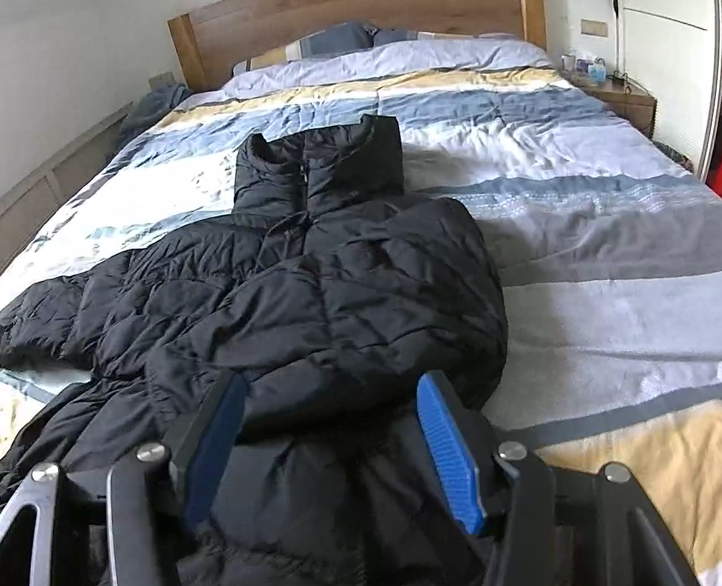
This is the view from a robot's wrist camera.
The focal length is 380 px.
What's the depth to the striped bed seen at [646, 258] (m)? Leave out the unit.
0.415

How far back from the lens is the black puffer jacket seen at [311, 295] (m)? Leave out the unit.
0.333

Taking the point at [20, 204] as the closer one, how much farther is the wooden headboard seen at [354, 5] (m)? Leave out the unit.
0.293

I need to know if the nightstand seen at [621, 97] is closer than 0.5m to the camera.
No

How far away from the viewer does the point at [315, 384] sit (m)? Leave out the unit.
0.279

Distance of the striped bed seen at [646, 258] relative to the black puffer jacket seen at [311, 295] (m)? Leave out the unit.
0.450

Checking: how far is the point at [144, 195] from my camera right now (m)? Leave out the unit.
0.817

